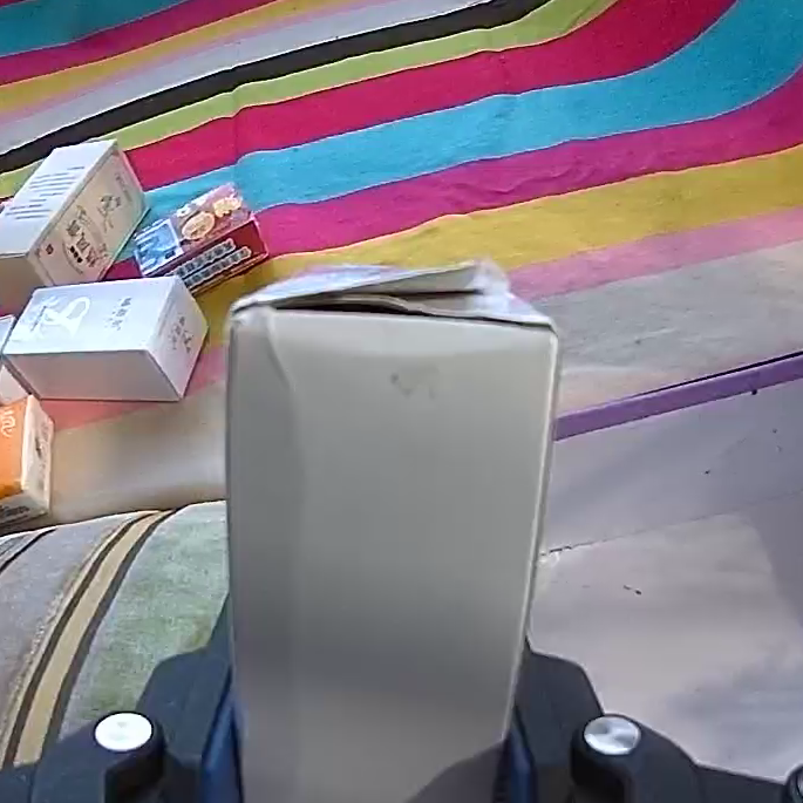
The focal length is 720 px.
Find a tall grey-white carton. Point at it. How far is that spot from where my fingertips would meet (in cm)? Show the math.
Where the fingertips would meet: pixel (378, 607), depth ≈ 12.9 cm
Tall grey-white carton: pixel (386, 571), depth ≈ 7.9 cm
Forward = object depth - fingertip depth = 7.9 - 12.9 = -5.0 cm
Right of the fingertips ≈ 0.0 cm
Down from the fingertips ≈ -1.8 cm
Straight-line distance = sqrt(forward^2 + right^2 + down^2) = sqrt((-5.0)^2 + 0.0^2 + (-1.8)^2) = 5.3 cm
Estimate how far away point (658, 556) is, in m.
0.32
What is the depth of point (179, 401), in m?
0.30
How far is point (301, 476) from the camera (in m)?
0.08
